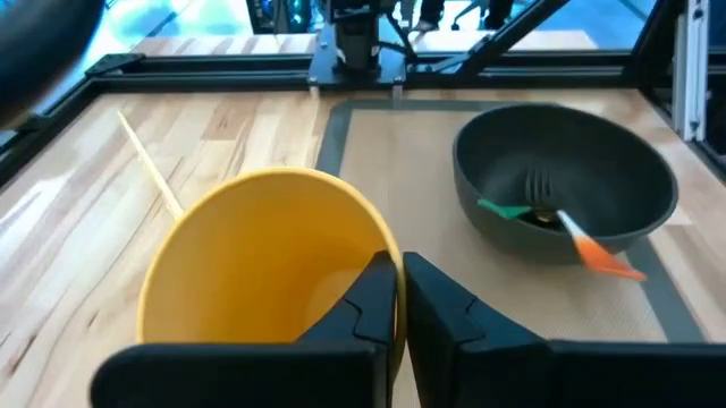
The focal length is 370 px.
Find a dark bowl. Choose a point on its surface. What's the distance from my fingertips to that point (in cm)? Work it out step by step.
Where the fingertips would meet: pixel (399, 271), depth ≈ 11.0 cm
Dark bowl: pixel (610, 175), depth ≈ 29.3 cm
Ahead = object depth − fingertip depth = 29.3 − 11.0 = 18.3 cm
Right of the fingertips ≈ 18.7 cm
Down from the fingertips ≈ -4.5 cm
Straight-line distance = √(ahead² + right² + down²) = √(18.3² + 18.7² + (-4.5)²) = 26.5 cm
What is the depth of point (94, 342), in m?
0.264
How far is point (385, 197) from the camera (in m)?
0.353
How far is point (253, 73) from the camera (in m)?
0.503
